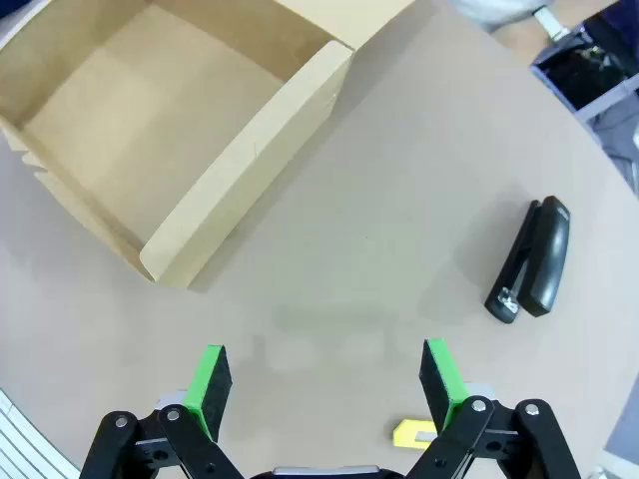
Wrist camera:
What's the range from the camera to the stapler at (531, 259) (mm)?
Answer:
257
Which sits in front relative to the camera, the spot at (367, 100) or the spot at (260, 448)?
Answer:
spot at (260, 448)
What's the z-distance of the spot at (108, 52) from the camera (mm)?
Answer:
267
